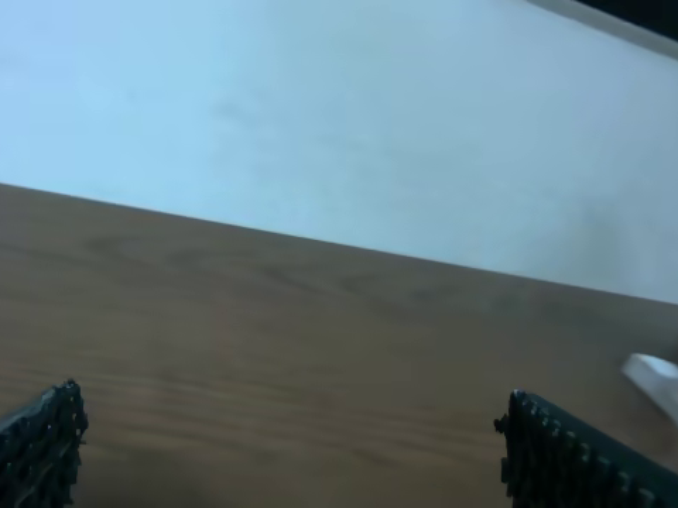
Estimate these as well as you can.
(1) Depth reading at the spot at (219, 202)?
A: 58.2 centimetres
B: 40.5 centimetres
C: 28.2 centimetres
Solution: A
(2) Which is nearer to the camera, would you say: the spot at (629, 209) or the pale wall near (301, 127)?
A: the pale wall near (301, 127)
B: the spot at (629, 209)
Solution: A
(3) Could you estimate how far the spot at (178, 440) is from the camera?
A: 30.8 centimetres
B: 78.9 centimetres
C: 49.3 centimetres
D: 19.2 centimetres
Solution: A
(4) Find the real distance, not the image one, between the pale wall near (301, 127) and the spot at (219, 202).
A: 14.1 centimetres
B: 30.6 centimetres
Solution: A
